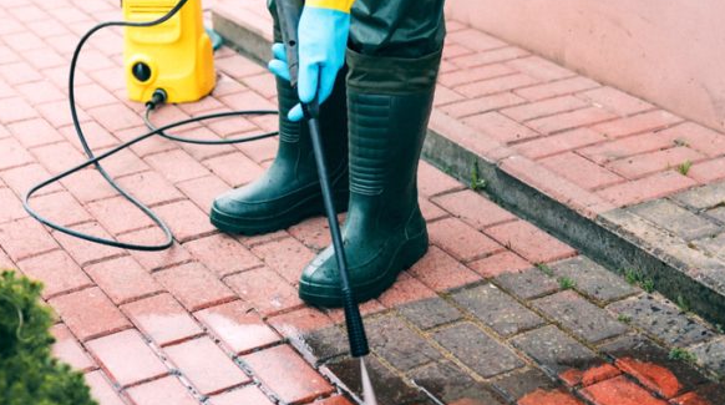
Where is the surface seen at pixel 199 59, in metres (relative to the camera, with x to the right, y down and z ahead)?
(-0.62, -0.55, 4.91)

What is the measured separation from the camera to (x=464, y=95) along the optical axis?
4.70 meters

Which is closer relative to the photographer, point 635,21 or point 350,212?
point 350,212

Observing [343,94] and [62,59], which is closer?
[343,94]

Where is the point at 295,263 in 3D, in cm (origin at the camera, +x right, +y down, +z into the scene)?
(-20, 18, 375)

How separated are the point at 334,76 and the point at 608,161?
1.32m

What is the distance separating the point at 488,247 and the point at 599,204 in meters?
0.35

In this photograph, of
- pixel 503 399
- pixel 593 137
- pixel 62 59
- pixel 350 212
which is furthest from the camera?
pixel 62 59

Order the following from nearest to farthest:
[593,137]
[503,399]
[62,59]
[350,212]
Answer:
1. [503,399]
2. [350,212]
3. [593,137]
4. [62,59]

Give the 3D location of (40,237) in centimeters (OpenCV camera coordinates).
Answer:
(-98, 11, 391)

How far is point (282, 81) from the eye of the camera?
154 inches

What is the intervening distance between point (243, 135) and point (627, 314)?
1737 mm

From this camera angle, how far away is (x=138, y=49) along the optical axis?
192 inches

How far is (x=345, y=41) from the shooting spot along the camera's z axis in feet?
10.5

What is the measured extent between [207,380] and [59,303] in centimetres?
61

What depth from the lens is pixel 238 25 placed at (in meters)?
5.47

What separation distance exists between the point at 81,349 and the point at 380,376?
79 cm

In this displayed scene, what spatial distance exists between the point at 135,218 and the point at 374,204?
875mm

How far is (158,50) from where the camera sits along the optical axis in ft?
16.0

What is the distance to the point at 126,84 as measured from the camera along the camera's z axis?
199 inches

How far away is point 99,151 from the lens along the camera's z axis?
4492 mm

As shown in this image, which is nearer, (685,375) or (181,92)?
(685,375)

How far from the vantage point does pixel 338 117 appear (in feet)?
12.9
